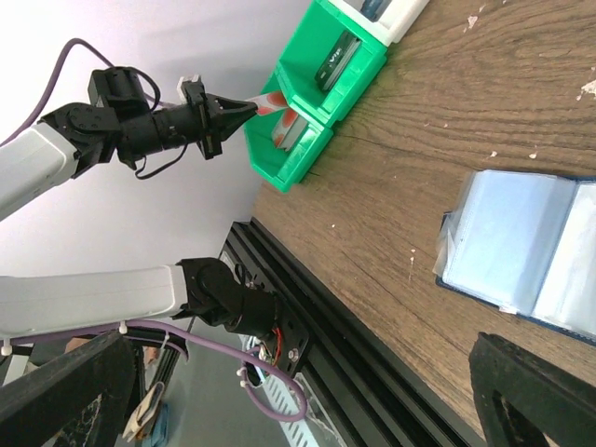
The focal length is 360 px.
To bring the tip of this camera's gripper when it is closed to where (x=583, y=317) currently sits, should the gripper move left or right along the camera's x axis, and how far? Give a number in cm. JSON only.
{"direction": "right", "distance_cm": 16.7}

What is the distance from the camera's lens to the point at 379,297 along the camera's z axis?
368 millimetres

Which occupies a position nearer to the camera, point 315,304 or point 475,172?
point 475,172

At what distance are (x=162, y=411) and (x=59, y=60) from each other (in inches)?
26.94

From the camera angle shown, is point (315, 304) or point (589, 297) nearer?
point (589, 297)

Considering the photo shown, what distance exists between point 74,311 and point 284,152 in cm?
39.9

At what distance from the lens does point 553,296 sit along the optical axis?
0.757ft

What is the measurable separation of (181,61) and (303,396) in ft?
1.906

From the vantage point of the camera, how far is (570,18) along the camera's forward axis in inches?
11.21

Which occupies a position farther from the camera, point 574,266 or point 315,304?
point 315,304

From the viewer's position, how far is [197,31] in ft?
2.104

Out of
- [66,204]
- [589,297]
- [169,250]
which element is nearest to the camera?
[589,297]

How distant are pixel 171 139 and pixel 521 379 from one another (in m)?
0.504

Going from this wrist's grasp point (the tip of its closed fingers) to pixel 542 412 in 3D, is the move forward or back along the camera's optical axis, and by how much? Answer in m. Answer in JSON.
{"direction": "back", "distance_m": 0.028}

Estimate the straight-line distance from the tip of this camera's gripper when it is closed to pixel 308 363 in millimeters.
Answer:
365

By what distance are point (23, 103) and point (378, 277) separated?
2.055 feet

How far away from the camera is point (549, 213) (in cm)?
24.3

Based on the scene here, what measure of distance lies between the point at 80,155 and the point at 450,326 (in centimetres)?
42.8

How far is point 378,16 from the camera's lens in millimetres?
511

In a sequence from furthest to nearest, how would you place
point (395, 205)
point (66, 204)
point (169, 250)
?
point (169, 250), point (66, 204), point (395, 205)

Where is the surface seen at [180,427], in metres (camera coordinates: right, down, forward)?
(-0.227, 0.400, 0.705)

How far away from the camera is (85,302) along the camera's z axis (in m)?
0.371

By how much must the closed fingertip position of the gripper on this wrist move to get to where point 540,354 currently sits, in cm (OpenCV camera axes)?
(15.9, 5.2, 14.1)

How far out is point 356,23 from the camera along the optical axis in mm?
438

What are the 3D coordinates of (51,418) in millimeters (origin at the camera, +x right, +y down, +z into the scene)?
(-44, 35, 65)

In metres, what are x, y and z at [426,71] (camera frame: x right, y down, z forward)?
(0.147, -0.172, 0.408)

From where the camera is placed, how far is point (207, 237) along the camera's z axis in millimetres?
773
